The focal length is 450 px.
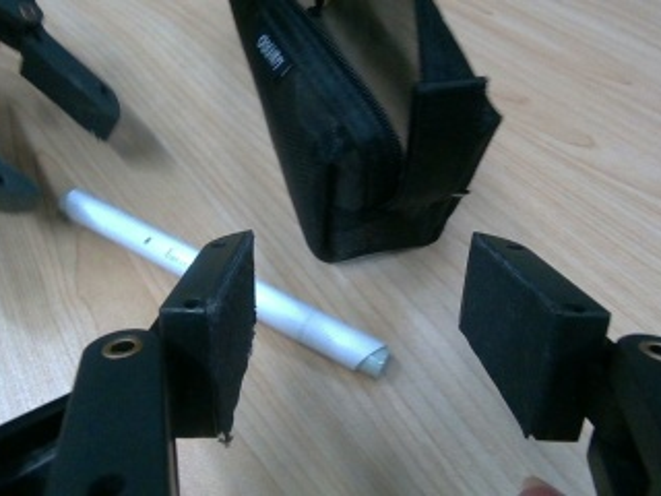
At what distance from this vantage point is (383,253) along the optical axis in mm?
184

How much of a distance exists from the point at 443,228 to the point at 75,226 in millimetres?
154

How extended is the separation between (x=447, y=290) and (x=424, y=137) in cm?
7.4

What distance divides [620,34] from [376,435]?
29.8cm

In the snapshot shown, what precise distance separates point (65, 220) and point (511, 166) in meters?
0.203

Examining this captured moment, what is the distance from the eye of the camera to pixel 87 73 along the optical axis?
16.8 cm

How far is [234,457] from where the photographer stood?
0.137 m

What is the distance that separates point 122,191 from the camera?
19.9 cm

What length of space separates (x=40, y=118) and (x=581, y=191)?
0.269 m

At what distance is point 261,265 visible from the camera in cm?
17.8

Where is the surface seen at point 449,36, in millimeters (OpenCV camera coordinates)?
(40, -72, 154)

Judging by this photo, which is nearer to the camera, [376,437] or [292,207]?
[376,437]

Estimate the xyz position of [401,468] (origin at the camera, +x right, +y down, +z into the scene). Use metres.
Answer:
(0.022, 0.067, 0.137)

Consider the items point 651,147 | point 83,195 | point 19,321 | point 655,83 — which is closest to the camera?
point 19,321

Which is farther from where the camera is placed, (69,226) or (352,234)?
(69,226)

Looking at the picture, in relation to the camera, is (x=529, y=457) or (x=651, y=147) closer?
(x=529, y=457)

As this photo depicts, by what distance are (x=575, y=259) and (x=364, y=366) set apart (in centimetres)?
10.1

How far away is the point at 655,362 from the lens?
6.5 centimetres

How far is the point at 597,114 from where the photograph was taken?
0.791 feet

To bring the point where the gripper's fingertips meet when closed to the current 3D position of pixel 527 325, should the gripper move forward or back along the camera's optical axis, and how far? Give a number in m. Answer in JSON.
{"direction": "back", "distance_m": 0.035}

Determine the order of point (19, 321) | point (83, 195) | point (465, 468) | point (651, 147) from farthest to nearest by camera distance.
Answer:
point (651, 147), point (83, 195), point (19, 321), point (465, 468)

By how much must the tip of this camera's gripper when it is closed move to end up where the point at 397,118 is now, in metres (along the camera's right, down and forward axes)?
(0.014, -0.044, 0.018)

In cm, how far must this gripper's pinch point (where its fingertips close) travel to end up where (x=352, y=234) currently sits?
5.3

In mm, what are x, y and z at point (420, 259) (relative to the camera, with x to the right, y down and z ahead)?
(36, 5, 183)

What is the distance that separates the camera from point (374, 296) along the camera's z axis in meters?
0.172

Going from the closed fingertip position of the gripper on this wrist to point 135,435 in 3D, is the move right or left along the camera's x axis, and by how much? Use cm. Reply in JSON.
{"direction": "left", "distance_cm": 2.8}

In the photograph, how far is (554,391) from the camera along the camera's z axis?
74 millimetres
